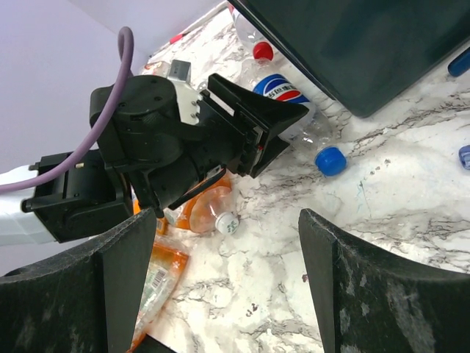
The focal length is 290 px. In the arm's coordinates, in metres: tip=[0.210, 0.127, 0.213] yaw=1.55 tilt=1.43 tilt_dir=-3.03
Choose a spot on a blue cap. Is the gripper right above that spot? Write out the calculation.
Blue cap: pixel (330, 161)
Spot straight below the gripper: (369, 272)
Offset right in the picture ≈ -0.002 m
Offset up in the picture ≈ 0.112 m
Picture right, in the arm's axes = (cos(yaw), sin(yaw)) = (cos(1.55), sin(1.55)) = (0.021, 1.000)
Picture up, in the arm's axes = (-sin(yaw), cos(yaw)) = (-1.000, 0.021)
Move = offset right × picture right + offset up × picture up = -0.002 × (0.021, 1.000) + 0.112 × (-1.000, 0.021) = (-0.112, 0.000) m
New position = tip + move = (0.210, 0.127) + (-0.112, 0.000) = (0.098, 0.127) m
Length of the move = √((-0.112)² + 0.000²) = 0.112 m
Lined up (within 0.02 m)? 0.112 ≥ 0.02, so no
